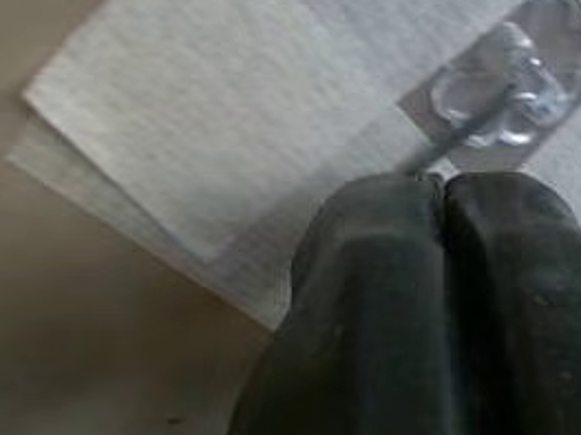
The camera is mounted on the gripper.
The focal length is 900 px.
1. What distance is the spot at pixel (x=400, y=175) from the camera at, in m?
Its depth is about 0.102 meters.
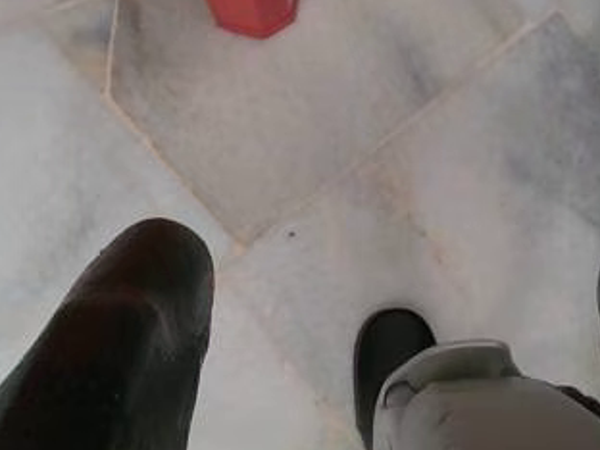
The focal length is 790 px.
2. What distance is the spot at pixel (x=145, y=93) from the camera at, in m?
Its depth is about 0.653 meters.
